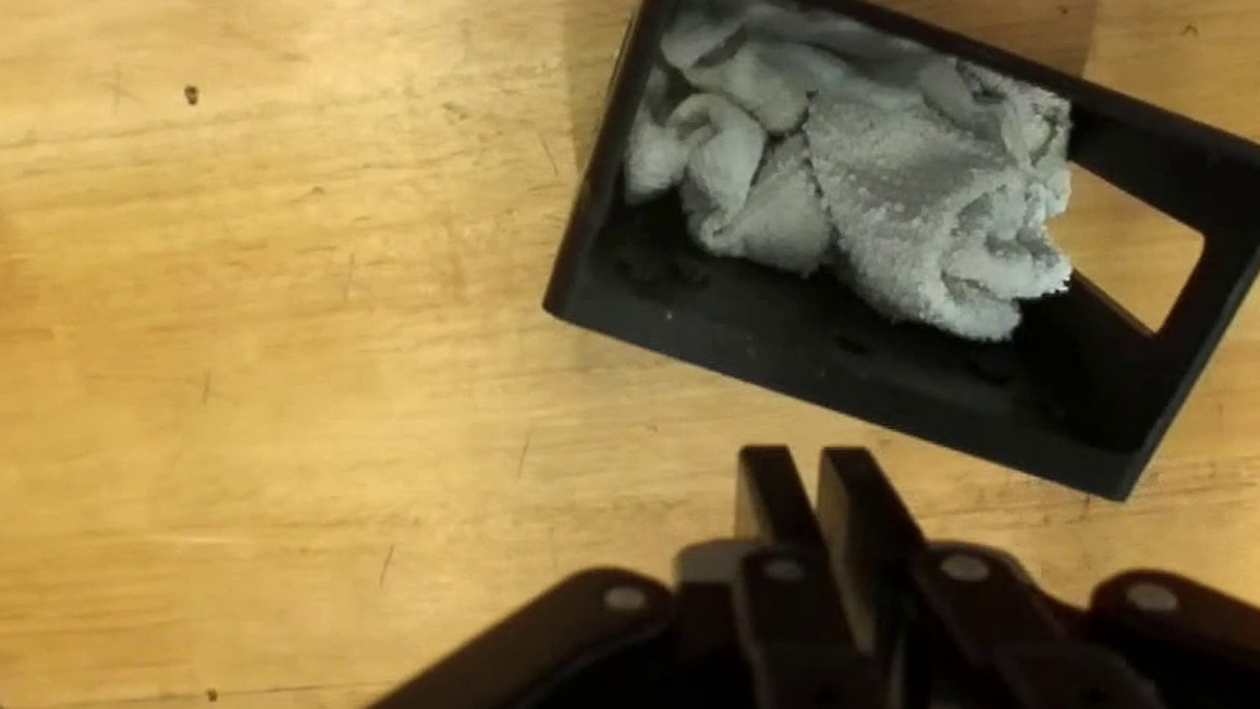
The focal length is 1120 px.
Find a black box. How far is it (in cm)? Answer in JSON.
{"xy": [1052, 401], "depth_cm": 25.9}
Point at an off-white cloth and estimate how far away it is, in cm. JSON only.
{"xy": [855, 152], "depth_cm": 27.2}
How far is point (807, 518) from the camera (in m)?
0.144
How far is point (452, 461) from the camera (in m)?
0.398
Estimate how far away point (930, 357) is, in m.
0.256
